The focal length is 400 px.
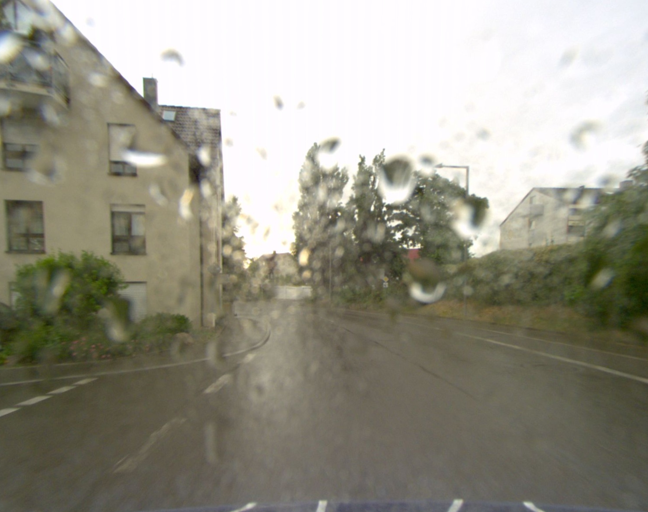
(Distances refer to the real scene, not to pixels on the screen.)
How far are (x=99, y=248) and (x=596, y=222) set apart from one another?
1657 centimetres

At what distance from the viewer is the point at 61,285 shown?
10.9 m

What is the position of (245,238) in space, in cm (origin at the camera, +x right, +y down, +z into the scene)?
(-633, -131, 3287)

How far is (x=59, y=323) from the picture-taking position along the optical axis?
9936 millimetres

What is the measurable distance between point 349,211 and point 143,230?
3446cm

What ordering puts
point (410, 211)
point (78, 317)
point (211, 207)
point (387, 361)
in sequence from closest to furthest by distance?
point (387, 361) → point (78, 317) → point (211, 207) → point (410, 211)

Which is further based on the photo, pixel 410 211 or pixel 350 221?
pixel 350 221

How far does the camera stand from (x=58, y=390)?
7567mm

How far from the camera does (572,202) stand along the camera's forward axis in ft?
138

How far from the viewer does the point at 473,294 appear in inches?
956

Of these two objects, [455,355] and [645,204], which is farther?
[645,204]

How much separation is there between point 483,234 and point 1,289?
37.0 meters

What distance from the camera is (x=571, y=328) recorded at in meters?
13.7

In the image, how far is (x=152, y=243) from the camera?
567 inches

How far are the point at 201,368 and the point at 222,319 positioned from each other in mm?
10890

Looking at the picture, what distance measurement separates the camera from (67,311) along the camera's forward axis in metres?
10.5

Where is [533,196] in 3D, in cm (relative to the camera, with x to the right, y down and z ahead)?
(2520, -698, 4919)

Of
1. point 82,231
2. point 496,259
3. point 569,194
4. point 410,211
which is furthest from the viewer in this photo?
point 569,194

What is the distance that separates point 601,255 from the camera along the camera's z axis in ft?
39.2

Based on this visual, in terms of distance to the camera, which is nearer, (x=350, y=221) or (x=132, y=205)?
(x=132, y=205)

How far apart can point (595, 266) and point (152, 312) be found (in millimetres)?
14751

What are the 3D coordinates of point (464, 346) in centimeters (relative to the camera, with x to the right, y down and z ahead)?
(428, 276, 1191)

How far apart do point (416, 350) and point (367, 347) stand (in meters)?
1.60
